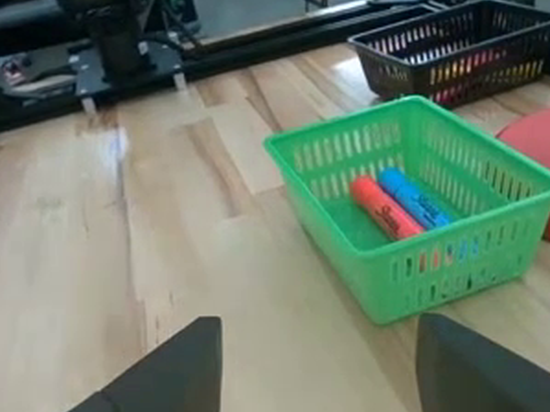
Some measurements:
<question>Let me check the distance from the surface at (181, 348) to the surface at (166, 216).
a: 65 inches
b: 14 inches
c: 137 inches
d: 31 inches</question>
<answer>b</answer>
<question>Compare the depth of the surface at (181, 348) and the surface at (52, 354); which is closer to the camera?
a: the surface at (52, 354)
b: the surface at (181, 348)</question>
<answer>b</answer>
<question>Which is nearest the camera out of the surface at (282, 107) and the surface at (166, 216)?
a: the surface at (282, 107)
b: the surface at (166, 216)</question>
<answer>b</answer>
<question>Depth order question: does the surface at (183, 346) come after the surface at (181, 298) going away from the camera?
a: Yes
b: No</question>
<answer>b</answer>
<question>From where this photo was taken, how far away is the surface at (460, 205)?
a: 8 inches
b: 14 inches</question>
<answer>b</answer>
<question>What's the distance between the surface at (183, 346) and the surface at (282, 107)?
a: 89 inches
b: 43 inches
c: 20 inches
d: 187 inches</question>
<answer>c</answer>
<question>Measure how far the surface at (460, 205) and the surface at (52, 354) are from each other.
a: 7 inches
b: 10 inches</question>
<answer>b</answer>
